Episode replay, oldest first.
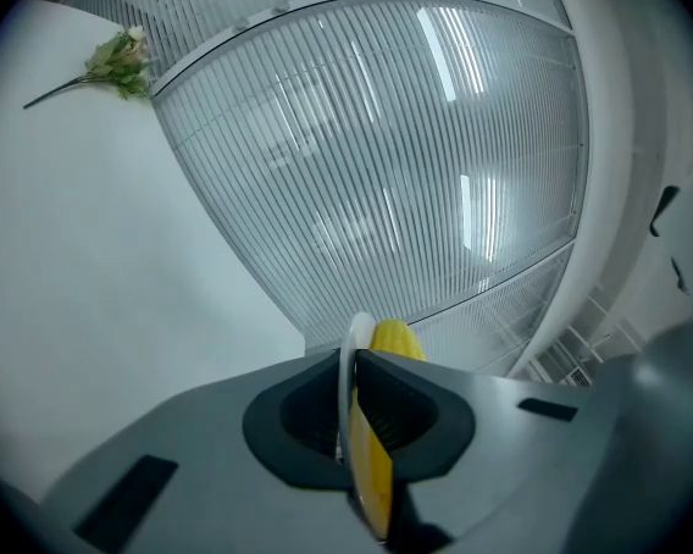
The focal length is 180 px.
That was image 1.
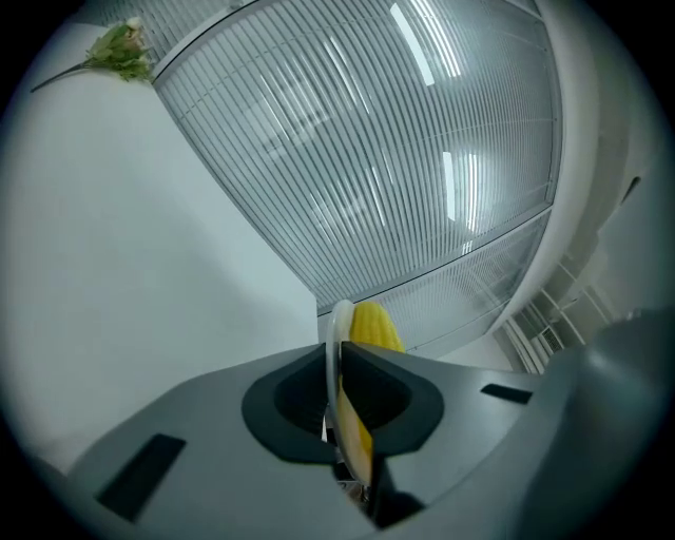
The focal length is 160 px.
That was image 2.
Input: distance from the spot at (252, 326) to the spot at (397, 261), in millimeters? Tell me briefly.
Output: approx 571 millimeters
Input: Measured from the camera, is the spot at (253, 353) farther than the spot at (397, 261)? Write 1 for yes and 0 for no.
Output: 0
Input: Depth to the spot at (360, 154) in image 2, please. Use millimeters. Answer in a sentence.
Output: The depth is 378 millimeters.
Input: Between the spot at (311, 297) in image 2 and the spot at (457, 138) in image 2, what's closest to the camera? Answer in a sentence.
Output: It looks like the spot at (457, 138) in image 2 is nearer.
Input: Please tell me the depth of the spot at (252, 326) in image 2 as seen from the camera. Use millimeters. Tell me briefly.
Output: Depth: 312 millimeters.
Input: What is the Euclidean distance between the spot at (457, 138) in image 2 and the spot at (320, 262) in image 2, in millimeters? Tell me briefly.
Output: Just about 644 millimeters.
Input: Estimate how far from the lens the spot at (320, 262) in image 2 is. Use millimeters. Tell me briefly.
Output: 604 millimeters or so.
